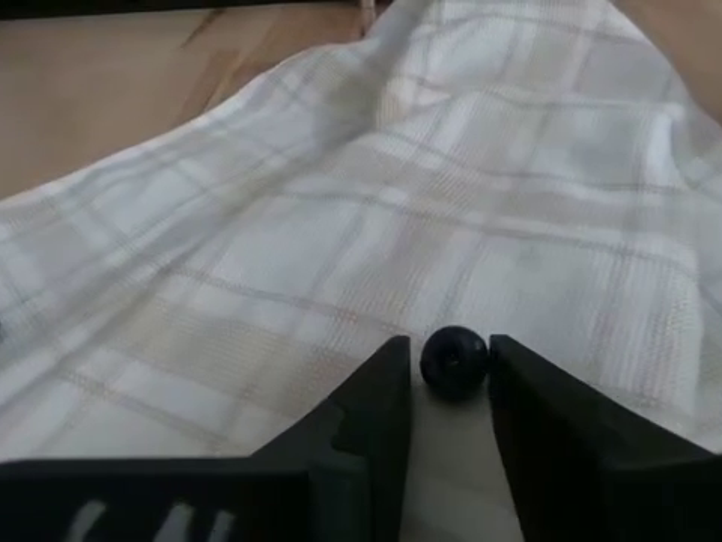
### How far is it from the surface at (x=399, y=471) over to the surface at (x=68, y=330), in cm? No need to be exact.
12 centimetres

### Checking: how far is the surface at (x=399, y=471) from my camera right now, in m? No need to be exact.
0.08 metres

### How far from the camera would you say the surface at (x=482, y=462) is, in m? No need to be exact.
0.09 metres

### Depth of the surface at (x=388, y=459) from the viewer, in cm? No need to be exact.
7 centimetres

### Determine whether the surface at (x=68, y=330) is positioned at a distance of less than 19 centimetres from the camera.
yep

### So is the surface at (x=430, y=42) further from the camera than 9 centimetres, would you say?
yep

